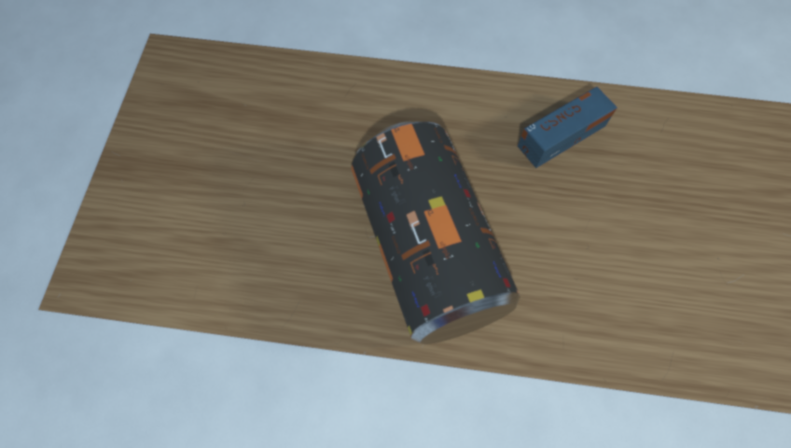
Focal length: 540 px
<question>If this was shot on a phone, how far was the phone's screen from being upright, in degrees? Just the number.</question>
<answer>67</answer>
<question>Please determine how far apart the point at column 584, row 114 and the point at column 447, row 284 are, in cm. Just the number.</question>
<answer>17.3</answer>
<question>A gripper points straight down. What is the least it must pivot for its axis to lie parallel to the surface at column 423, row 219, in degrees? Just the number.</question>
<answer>76</answer>
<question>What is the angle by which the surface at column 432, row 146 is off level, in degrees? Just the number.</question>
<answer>25</answer>
